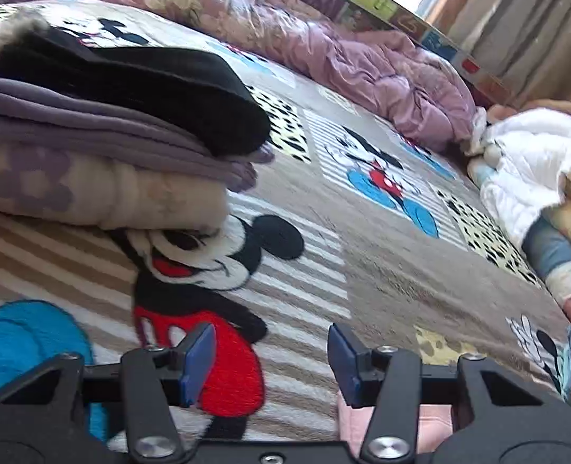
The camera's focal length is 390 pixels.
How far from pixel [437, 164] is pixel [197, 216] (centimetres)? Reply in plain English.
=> The Euclidean distance from pixel [197, 216] to pixel [437, 164] measures 100.7 centimetres.
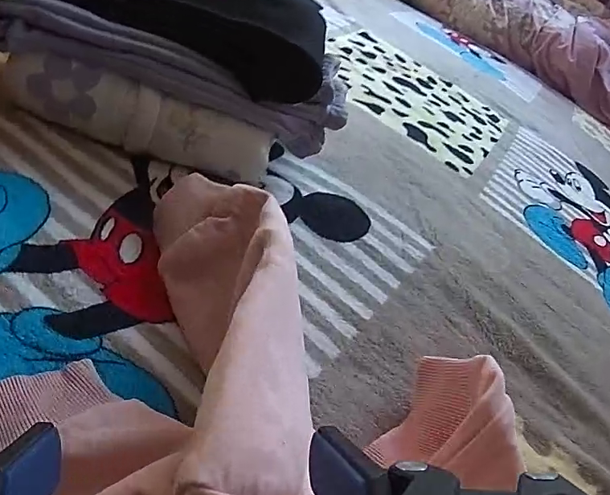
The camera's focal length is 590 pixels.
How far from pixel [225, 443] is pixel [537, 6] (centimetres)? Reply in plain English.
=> The Euclidean distance from pixel [537, 6] to pixel [225, 443] measures 135.3 centimetres.
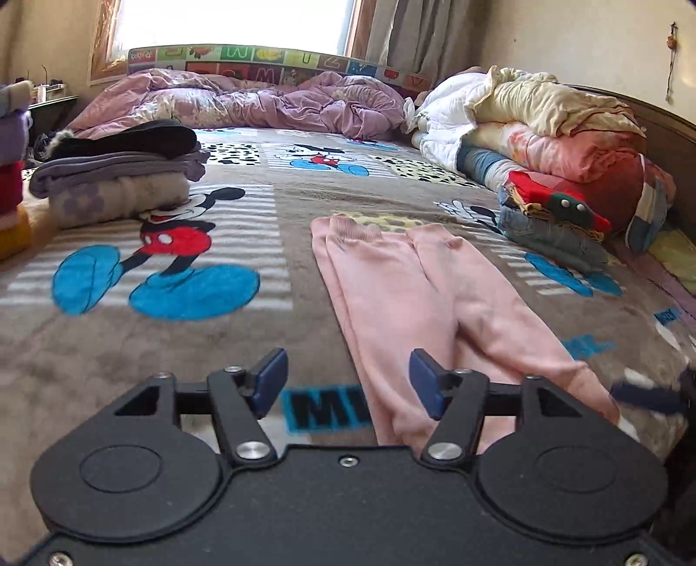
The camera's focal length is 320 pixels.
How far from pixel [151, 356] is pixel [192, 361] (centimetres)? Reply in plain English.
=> The Euclidean distance from pixel [192, 361] to pixel [151, 356] measures 3.1 centimetres.
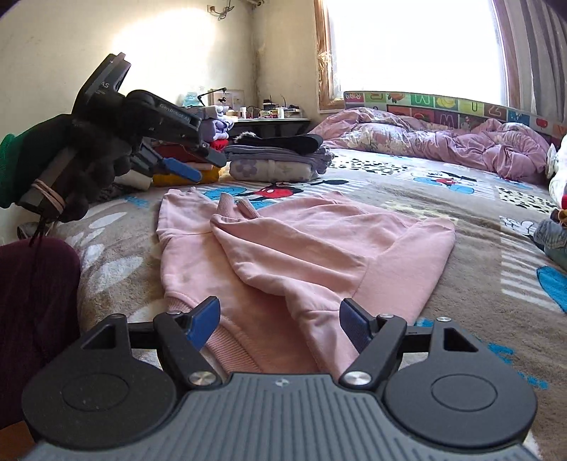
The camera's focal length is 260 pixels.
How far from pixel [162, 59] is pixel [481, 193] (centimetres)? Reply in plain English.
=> The Euclidean distance from pixel [481, 193] to pixel [162, 59] measures 220.6 centimetres.
